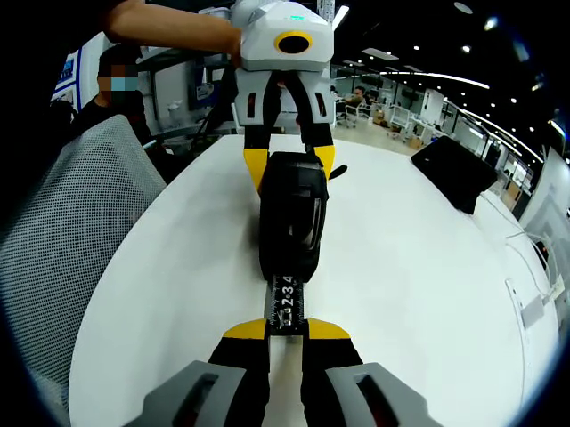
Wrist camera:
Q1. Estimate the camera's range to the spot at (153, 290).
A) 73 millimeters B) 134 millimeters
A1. B

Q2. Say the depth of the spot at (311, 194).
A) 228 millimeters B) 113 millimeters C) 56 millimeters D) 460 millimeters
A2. B

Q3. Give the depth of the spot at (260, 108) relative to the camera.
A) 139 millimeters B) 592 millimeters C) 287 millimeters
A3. A

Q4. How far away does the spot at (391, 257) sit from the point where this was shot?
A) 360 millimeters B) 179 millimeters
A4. B

